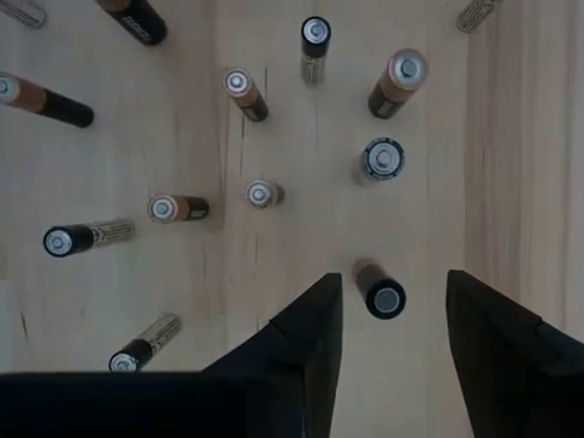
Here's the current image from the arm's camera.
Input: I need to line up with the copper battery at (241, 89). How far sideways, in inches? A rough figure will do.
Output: Left 2 in
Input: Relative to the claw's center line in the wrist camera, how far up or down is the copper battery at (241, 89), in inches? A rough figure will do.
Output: Up 2 in
